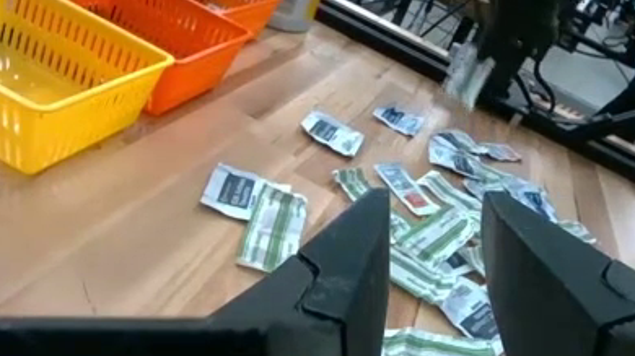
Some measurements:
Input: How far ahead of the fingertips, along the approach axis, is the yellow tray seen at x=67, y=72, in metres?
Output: About 0.274 metres along the axis.
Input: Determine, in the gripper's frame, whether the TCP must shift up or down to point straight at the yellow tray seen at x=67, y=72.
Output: It's down in the gripper's frame.
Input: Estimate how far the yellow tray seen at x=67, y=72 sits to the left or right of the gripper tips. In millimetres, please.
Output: 245 millimetres to the left.
